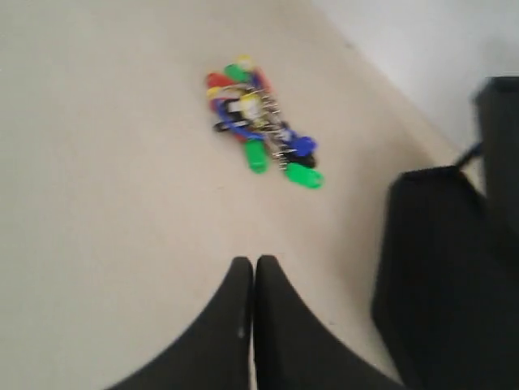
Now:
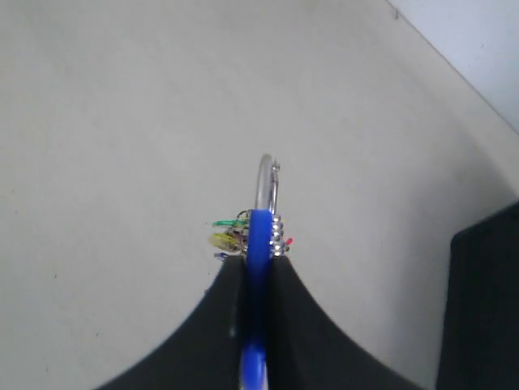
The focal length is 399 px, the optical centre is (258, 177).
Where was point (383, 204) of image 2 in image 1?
[339, 150]
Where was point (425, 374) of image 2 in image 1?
[359, 266]
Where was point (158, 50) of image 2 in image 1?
[182, 14]
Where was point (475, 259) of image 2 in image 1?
[406, 194]
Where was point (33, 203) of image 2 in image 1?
[59, 69]
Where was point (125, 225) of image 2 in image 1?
[130, 103]
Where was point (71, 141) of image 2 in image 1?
[101, 42]
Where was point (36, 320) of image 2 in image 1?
[38, 140]
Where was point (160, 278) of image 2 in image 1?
[152, 144]
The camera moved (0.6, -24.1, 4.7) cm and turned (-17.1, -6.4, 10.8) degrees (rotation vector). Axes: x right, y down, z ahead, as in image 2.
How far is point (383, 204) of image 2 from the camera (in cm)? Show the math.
In image 1: (339, 150)
Lens distortion: small
Corrected for the turn = (339, 150) rotated by (17.1, 6.4, -10.8) degrees = (376, 0)
Disparity in y = 0 - 204 = -204 px
Pixels from centre = 0 - 177 = -177 px
Depth = (focal length × move down - pixels from centre × move ahead) / disparity = (399 × (-24.1) - (-177) × 4.7) / (-204) = (-9615.9 - (-831.9)) / (-204) = -8784 / (-204) = 43.1 cm
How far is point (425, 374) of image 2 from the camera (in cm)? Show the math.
In image 1: (359, 266)
Lens distortion: small
Corrected for the turn = (359, 266) rotated by (17.1, 6.4, -10.8) degrees = (410, 122)
Disparity in y = 122 - 374 = -252 px
Pixels from centre = 122 - 177 = -55 px
Depth = (focal length × move down - pixels from centre × move ahead) / disparity = (399 × (-24.1) - (-55) × 4.7) / (-252) = (-9615.9 - (-258.5)) / (-252) = -9357.4 / (-252) = 37.1 cm
